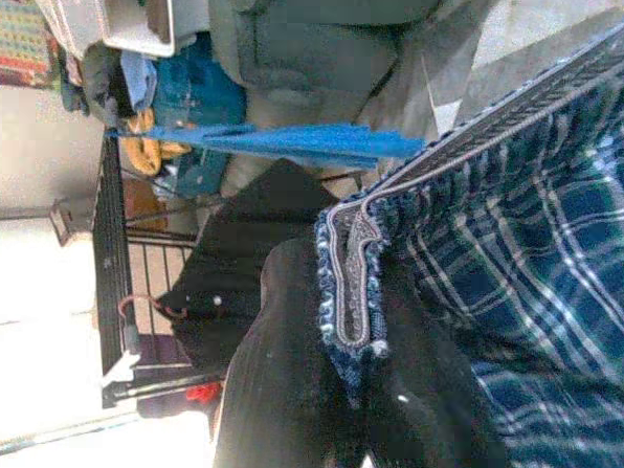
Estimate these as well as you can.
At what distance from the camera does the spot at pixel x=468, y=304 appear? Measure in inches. About 4.9 in.
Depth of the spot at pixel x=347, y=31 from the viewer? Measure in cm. About 103.3 cm.
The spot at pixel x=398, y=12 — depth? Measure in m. About 1.005 m.
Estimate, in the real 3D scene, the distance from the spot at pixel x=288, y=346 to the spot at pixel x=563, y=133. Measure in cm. About 9.9 cm.
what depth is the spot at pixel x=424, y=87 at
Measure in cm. About 114.0 cm.
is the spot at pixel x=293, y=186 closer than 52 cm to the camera Nope.
